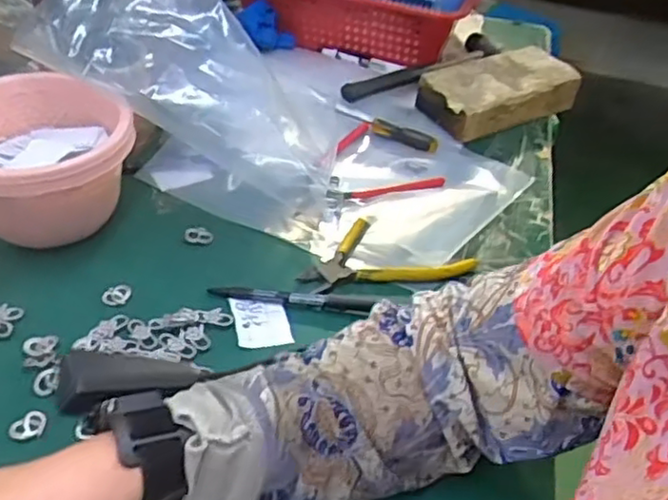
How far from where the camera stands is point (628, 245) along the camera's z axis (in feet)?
1.03

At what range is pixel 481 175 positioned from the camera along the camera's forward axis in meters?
0.69

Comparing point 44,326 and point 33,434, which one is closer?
point 33,434

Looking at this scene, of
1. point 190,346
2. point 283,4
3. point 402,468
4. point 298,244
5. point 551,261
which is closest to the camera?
point 551,261

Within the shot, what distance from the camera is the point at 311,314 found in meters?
0.54

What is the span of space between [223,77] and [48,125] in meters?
0.17

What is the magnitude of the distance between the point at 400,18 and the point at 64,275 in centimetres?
49.1

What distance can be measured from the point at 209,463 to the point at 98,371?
0.08m

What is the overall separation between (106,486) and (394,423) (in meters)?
0.16

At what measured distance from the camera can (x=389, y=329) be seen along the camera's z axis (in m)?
0.40

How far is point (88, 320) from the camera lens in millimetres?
512

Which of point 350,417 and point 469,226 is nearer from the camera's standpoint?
point 350,417

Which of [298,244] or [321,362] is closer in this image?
[321,362]

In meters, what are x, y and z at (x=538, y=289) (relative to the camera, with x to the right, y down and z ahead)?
(0.105, 0.020, 0.351)

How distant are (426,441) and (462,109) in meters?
0.45

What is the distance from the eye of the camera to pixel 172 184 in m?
0.66

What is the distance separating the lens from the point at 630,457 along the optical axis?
0.28m

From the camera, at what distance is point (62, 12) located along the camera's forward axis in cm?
53.6

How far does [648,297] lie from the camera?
29.7 cm

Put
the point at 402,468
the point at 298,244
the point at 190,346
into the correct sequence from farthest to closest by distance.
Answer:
the point at 298,244 > the point at 190,346 > the point at 402,468

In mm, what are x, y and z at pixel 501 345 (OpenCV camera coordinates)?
(90, 52, 366)

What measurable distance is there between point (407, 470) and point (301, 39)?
64.7 centimetres

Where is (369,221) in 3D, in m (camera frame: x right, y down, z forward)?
(0.032, -0.026, 0.616)
